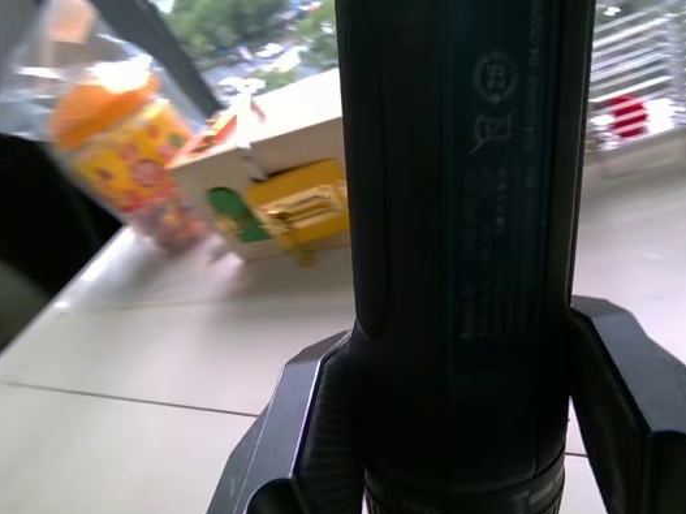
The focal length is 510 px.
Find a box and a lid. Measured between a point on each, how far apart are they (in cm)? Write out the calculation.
Box: pixel (290, 130), depth ≈ 34.0 cm
Lid: pixel (96, 104), depth ≈ 42.5 cm
Difference across the image ≈ 19.6 cm
Depth difference = 42.5 - 34.0 = 8.5 cm
Straight-line distance = √(difference across the image² + depth difference²) = √(19.6² + 8.5²) = 21.4 cm
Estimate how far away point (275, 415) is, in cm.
6.8
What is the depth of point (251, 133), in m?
0.362
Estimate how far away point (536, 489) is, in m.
0.083
